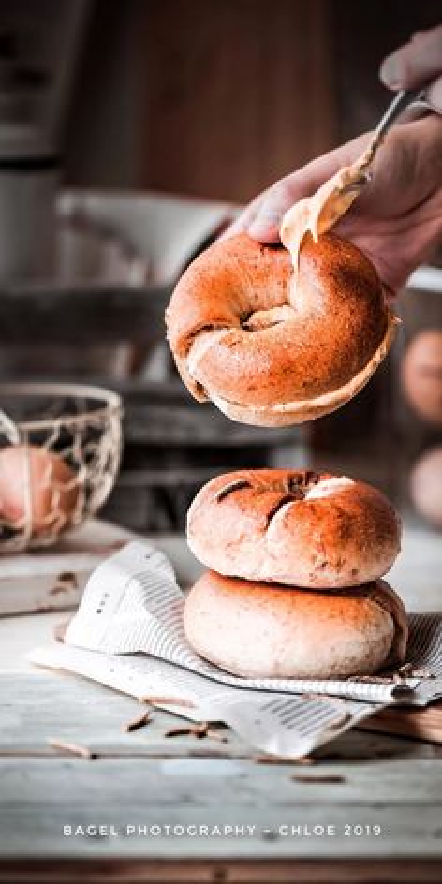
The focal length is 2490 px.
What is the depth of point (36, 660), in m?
1.224
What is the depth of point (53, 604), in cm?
134.9
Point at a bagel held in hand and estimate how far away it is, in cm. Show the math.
Position in the image: (283, 315)
Edges: (216, 401), (369, 147)
Span in pixels = sqrt((369 - 216)**2 + (401 - 147)**2) = 297 px
Actual span ~ 13.5 cm
Distance from the camera = focal length * actual span / span in pixels = 2490 * 13.5 / 297 = 113.2 cm
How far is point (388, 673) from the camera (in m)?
1.164
